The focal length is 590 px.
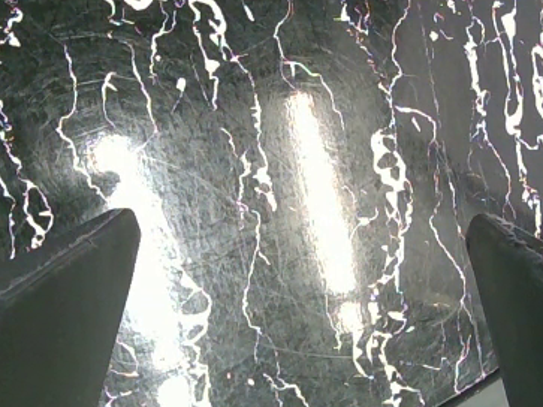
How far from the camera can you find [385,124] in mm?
383

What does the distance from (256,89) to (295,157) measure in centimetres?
4.8

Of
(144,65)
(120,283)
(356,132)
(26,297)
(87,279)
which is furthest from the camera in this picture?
(356,132)

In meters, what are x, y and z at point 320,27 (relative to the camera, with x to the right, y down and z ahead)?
(0.031, -0.110, 0.355)

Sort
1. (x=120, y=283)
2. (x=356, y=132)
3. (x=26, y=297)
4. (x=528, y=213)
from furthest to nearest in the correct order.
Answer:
(x=528, y=213) > (x=356, y=132) > (x=120, y=283) > (x=26, y=297)

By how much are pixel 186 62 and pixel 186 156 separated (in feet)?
0.169

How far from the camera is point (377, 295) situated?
390 millimetres

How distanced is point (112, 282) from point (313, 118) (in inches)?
9.45

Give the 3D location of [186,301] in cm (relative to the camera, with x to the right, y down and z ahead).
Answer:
(-4.6, 5.3, 32.9)

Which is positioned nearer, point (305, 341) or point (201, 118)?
point (201, 118)

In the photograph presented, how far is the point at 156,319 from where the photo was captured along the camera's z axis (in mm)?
323

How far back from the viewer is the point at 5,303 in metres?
0.089

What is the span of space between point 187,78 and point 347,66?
107 millimetres

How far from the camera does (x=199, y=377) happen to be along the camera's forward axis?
13.26 inches

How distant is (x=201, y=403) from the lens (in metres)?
0.338

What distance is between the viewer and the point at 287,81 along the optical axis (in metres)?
0.347

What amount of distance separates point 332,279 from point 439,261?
0.090 m

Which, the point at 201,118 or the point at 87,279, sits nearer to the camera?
the point at 87,279

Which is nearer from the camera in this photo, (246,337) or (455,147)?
(246,337)

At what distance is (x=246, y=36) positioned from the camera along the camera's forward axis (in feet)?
1.091

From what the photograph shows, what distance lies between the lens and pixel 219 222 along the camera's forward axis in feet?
1.097

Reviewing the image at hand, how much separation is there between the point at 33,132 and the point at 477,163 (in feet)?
0.989

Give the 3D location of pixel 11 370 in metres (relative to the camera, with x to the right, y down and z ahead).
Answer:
(-0.039, 0.025, 0.092)
